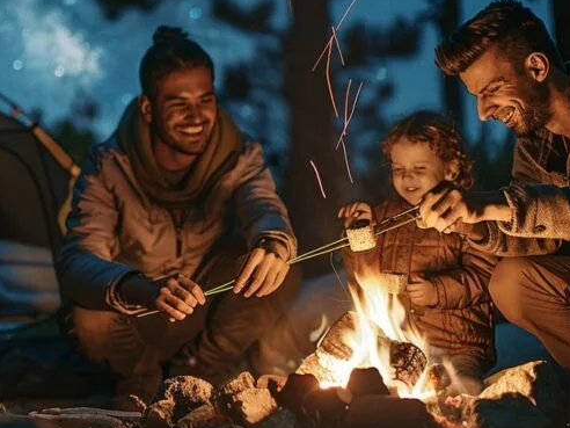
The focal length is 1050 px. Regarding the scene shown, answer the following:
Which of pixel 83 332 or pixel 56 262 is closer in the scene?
pixel 83 332

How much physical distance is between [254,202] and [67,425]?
62.0 inches

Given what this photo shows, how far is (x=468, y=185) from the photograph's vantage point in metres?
4.52

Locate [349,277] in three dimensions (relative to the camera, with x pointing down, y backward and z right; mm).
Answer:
(268, -4501, 268)

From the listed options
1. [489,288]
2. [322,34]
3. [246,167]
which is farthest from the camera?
[322,34]

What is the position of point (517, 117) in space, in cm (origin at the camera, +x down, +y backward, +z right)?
(-36, -399, 85)

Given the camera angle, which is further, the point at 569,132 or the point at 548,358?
the point at 548,358

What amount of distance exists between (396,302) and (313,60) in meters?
6.46

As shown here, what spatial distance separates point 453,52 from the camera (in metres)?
3.89

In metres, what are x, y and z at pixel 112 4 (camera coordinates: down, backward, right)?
(-2.24, -11.01, -1.83)

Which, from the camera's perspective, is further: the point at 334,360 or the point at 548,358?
the point at 548,358

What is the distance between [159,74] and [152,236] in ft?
2.60

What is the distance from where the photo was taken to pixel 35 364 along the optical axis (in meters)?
5.18

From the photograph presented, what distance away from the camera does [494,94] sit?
391cm

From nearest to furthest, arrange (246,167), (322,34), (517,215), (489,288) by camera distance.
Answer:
(517,215) → (489,288) → (246,167) → (322,34)

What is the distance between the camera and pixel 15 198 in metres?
7.74

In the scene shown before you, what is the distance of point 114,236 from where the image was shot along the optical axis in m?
4.85

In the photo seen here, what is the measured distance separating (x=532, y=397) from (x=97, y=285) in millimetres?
1725

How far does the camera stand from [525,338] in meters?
4.98

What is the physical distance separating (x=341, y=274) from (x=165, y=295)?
216 cm

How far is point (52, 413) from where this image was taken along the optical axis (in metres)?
3.85

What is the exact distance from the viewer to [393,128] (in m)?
4.46

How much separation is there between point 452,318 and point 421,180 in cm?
57
